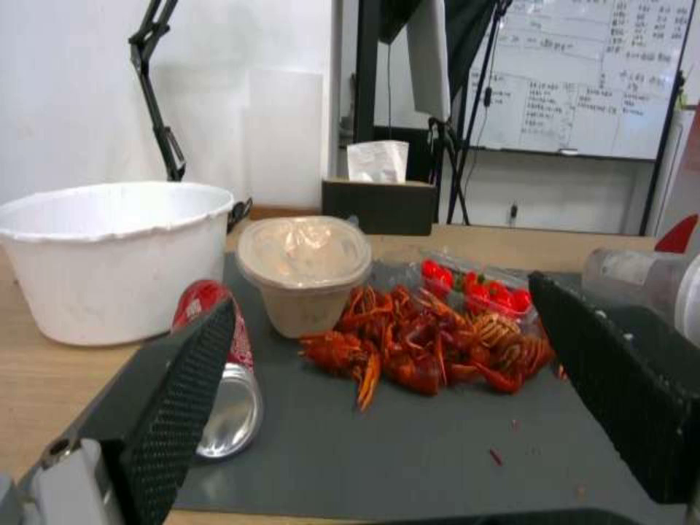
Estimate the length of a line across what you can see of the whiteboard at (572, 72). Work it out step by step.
True size ≈ 131.0 cm
Endpoints: (488, 66), (674, 81)
Apparent size = √((674 − 488)² + (81 − 66)²) = 187 px
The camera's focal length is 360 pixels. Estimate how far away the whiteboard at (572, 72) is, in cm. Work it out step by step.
Distance = focal length × true size ÷ apparent size = 360 × 131.0 ÷ 187 = 252.2 cm
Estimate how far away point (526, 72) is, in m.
2.36
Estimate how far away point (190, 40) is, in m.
0.74
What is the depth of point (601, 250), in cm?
49.2
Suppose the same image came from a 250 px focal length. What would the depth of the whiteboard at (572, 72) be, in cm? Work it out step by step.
Distance = focal length × true size ÷ apparent size = 250 × 131.0 ÷ 187 = 175.1 cm
